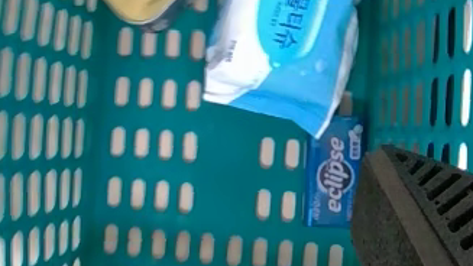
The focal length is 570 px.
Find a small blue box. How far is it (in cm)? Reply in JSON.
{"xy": [334, 179], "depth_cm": 37.8}
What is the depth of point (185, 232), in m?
0.409
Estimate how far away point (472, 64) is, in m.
0.248
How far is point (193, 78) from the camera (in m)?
0.416
